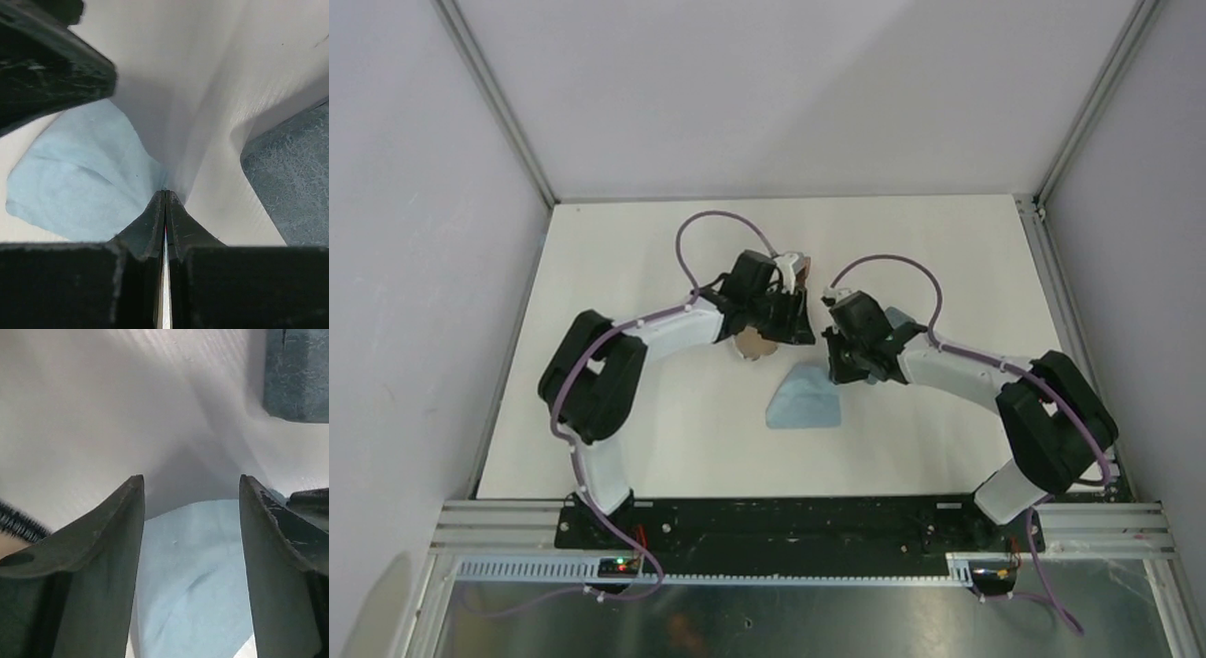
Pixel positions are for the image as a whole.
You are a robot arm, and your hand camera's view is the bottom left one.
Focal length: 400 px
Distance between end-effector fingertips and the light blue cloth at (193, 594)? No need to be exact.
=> roughly 11 cm
